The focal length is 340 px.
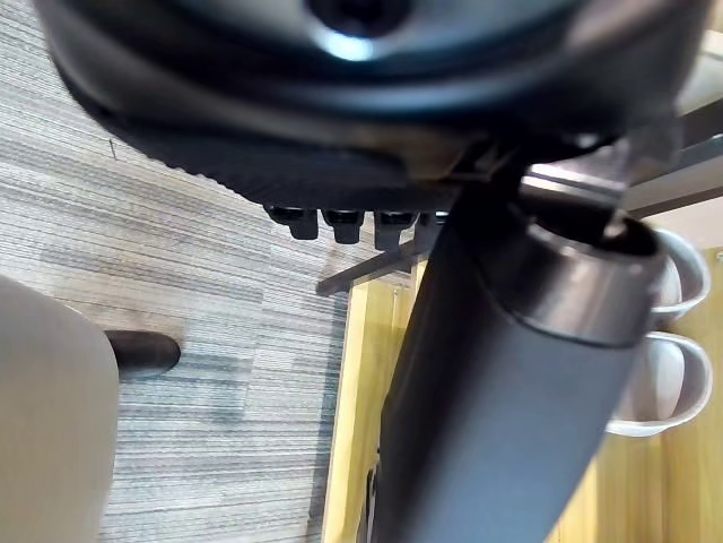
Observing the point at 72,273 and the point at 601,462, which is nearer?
the point at 601,462

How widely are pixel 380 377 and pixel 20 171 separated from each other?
57.8 centimetres

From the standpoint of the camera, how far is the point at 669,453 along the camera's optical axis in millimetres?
341

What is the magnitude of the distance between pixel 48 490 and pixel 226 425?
1.410 ft

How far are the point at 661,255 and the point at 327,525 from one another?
0.598m

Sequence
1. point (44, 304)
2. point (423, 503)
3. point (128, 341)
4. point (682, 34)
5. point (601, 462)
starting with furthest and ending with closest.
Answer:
point (128, 341) > point (601, 462) > point (44, 304) > point (423, 503) > point (682, 34)

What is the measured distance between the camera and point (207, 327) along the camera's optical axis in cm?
53.7

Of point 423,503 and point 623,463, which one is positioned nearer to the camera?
point 423,503

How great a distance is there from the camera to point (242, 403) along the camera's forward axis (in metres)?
0.554

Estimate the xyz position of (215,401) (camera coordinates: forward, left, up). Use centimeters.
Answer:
(53.3, 25.3, -17.4)

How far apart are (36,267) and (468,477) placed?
60.5 centimetres

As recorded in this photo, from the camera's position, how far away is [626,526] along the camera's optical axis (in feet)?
0.944

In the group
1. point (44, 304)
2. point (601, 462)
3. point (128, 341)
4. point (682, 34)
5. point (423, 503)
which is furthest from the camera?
point (128, 341)

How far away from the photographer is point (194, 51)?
3.7 centimetres

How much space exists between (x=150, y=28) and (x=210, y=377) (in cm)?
57.6

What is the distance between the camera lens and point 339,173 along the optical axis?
2.07 inches

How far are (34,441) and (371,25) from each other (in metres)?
0.195

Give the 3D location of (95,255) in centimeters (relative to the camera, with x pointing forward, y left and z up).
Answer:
(47.3, 39.3, 5.0)

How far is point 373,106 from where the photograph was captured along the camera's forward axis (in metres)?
0.041

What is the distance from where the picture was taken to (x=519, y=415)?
0.045m

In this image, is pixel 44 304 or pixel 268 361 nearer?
pixel 44 304

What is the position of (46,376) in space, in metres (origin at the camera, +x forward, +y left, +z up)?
(0.153, 0.150, -0.039)

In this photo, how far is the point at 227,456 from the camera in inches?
21.04
